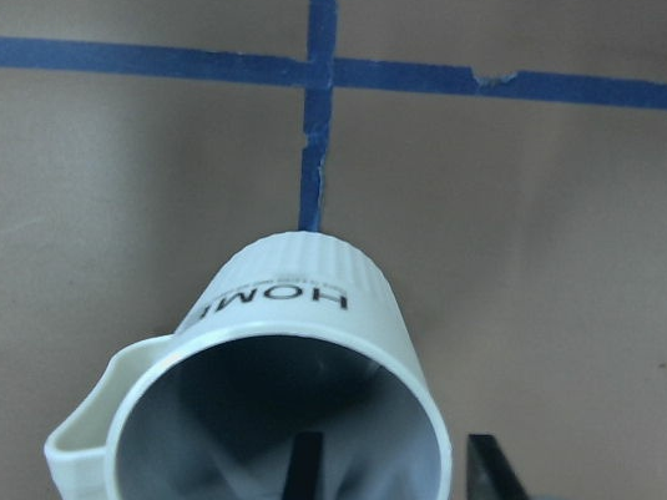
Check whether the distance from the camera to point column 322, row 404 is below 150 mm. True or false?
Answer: false
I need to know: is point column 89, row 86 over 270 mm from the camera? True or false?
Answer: false
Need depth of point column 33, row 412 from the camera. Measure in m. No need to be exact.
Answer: 0.24 m
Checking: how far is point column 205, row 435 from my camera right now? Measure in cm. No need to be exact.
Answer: 19 cm
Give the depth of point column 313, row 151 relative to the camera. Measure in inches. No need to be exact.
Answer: 8 in
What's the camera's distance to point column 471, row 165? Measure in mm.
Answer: 213 mm
